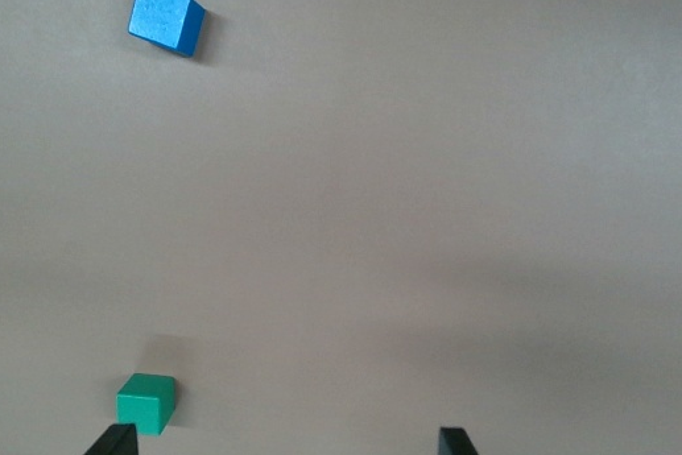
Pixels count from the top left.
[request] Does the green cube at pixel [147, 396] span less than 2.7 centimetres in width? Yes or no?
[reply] no
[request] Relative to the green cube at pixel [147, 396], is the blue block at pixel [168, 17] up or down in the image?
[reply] up
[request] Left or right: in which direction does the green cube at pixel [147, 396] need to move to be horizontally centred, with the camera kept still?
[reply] right
